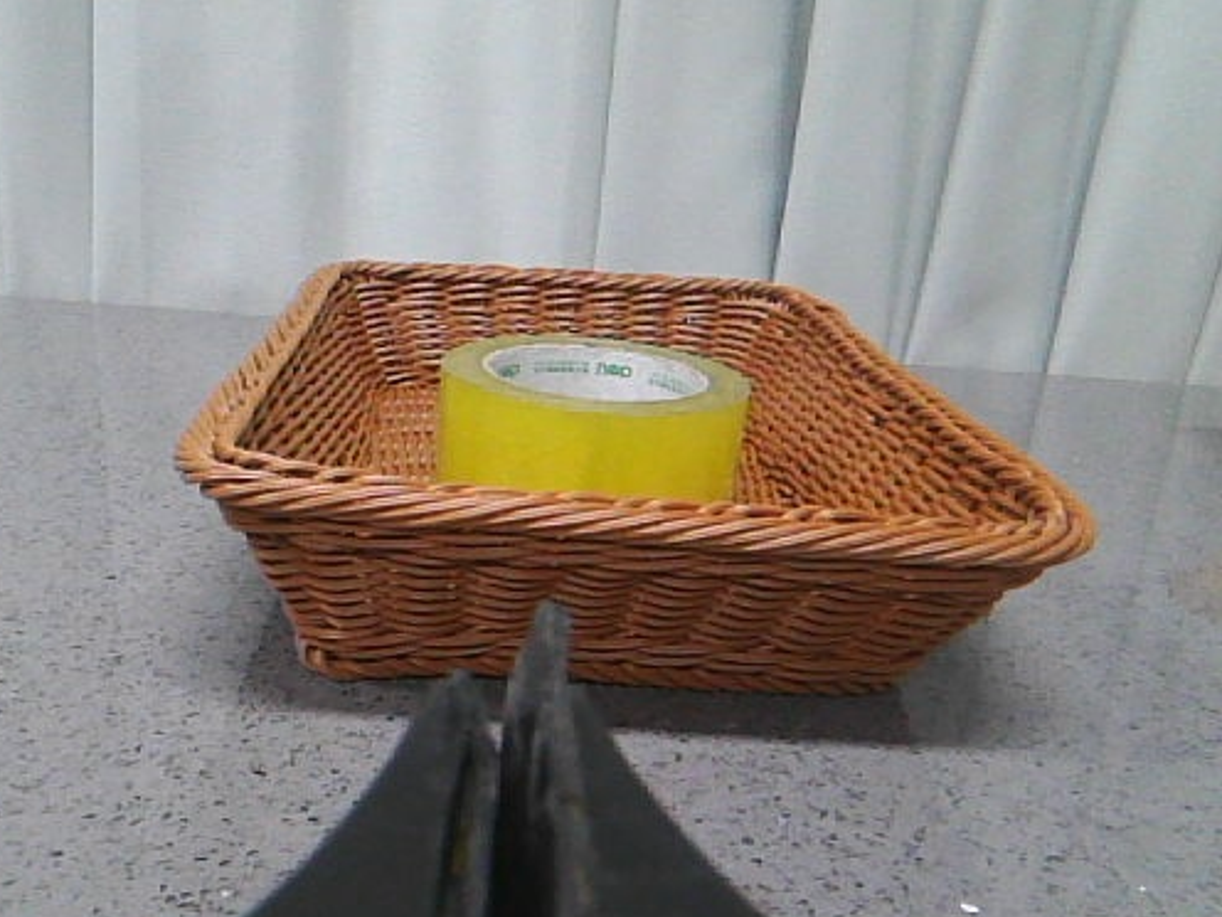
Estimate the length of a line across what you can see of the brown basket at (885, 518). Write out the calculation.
Real span ≈ 23.9 cm
Opposite edges: (178, 463), (1067, 492)
Span in the image = √((1067 − 178)² + (492 − 463)²) = 889 px
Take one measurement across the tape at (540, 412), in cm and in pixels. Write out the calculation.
Real span ≈ 10.3 cm
Opposite edges: (442, 406), (742, 424)
Span in the image = √((742 − 442)² + (424 − 406)²) = 301 px
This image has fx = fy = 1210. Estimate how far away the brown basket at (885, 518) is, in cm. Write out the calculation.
Distance from the camera = focal length × real span / span in the image = 1210 × 23.9 / 889 = 32.5 cm
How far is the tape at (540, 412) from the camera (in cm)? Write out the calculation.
Distance from the camera = focal length × real span / span in the image = 1210 × 10.3 / 301 = 41.4 cm
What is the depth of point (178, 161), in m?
0.749
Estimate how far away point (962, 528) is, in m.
0.304
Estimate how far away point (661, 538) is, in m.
0.294
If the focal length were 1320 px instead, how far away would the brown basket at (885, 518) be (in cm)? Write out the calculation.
Distance from the camera = focal length × real span / span in the image = 1320 × 23.9 / 889 = 35.5 cm
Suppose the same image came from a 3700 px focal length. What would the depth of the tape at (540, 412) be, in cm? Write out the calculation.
Distance from the camera = focal length × real span / span in the image = 3700 × 10.3 / 301 = 126.6 cm
